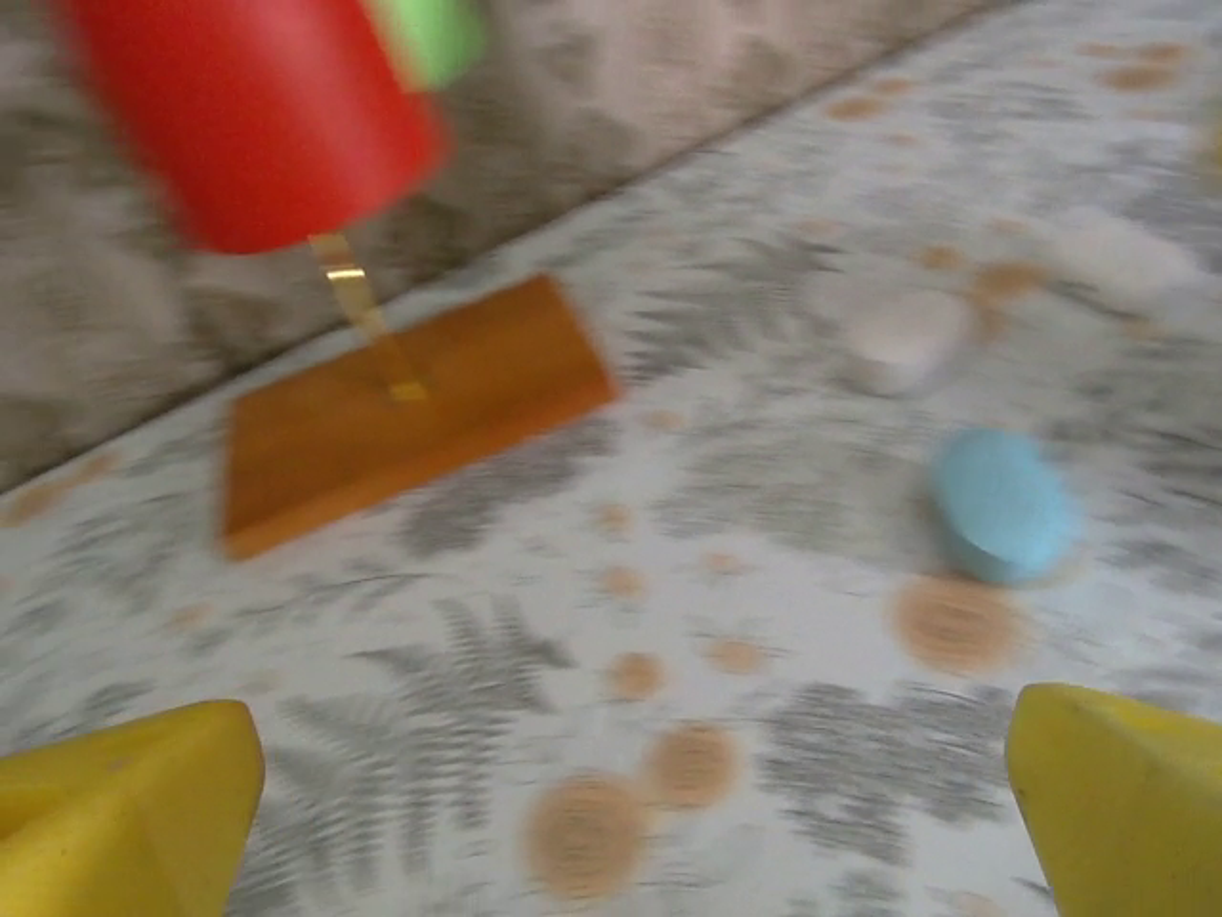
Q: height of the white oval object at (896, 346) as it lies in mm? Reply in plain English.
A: Its top is 26 mm up.
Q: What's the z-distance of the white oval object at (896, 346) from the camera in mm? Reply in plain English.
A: It's roughly 329 mm from the lens.
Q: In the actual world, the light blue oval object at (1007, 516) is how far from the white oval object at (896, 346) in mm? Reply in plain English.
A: Estimated: 100 mm.
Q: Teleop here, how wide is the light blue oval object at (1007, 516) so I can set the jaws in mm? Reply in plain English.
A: Best guess: 45 mm.
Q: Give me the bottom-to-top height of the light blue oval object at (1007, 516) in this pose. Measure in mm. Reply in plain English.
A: It stands 28 mm high.
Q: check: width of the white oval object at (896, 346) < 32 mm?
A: No.
